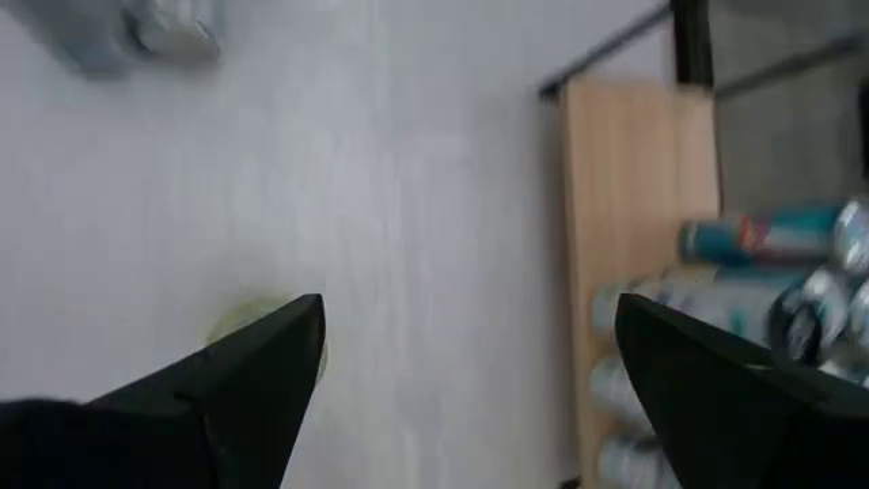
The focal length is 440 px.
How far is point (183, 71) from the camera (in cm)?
33.7
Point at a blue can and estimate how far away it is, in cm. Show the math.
Position in the image: (785, 237)
Edge pixels: (759, 216), (764, 262)
Size in pixels = sqrt((764 - 759)**2 + (262 - 216)**2) = 46 px
Actual size ~ 4.1 cm
Distance = focal length * actual size / size in pixels = 440 * 4.1 / 46 = 39.2 cm
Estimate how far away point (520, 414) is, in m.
0.425
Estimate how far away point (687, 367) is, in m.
0.084
